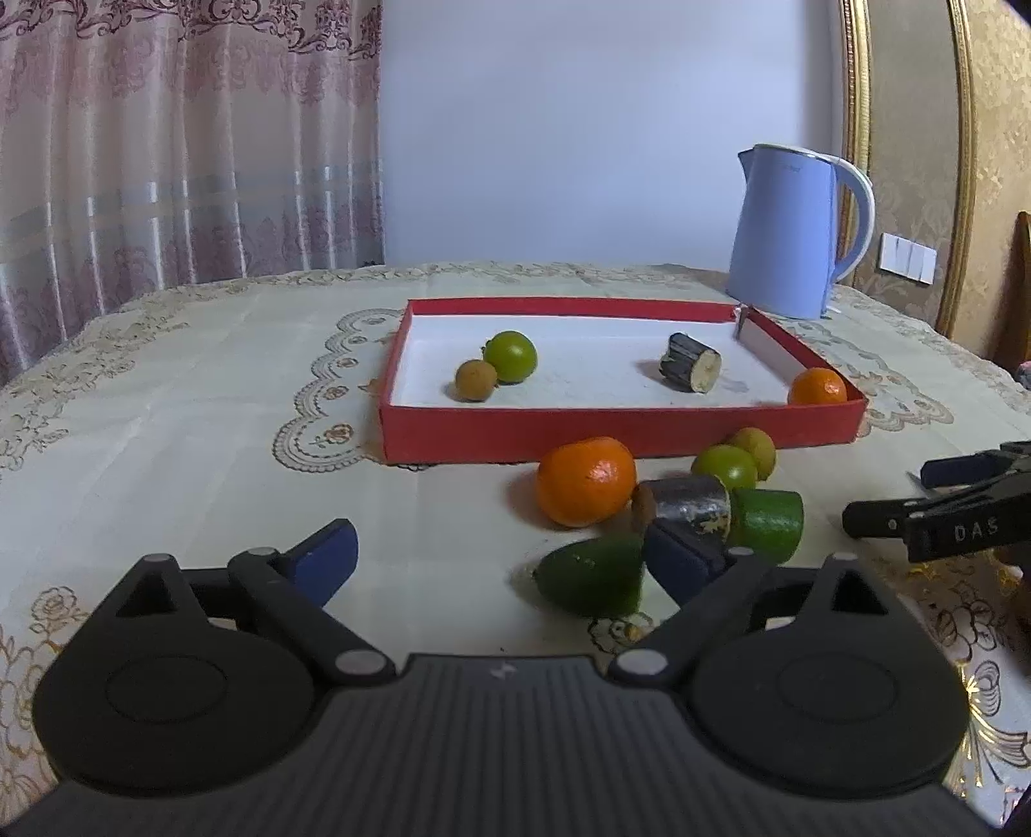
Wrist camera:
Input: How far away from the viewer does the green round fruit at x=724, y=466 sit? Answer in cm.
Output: 20.8
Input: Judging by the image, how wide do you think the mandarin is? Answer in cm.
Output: 4.4
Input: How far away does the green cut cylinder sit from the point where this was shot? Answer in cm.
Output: 17.3
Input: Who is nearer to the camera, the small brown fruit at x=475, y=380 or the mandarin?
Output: mandarin
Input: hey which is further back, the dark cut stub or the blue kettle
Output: blue kettle
